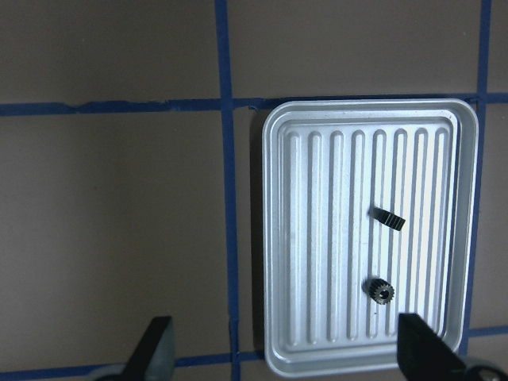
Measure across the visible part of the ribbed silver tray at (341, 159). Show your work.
Physical size ≈ 20.3 cm
Edges: (264, 239), (469, 236)
Apparent size = √((469 - 264)² + (239 - 236)²) = 205 px
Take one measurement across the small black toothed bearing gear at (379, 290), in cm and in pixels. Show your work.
Physical size ≈ 2.1 cm
Edges: (372, 298), (388, 283)
Apparent size = √((388 - 372)² + (298 - 283)²) = 22 px
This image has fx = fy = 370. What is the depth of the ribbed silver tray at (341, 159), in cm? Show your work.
Distance from the camera = focal length × physical size / apparent size = 370 × 20.3 / 205 = 36.6 cm
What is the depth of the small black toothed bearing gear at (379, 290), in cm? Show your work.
Distance from the camera = focal length × physical size / apparent size = 370 × 2.1 / 22 = 35.3 cm
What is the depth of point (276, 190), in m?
0.334
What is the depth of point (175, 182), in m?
0.324
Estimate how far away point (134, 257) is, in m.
0.331
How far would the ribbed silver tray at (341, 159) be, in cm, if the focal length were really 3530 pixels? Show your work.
Distance from the camera = focal length × physical size / apparent size = 3530 × 20.3 / 205 = 349.6 cm
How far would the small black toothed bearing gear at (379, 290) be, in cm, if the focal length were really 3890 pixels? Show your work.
Distance from the camera = focal length × physical size / apparent size = 3890 × 2.1 / 22 = 371.3 cm
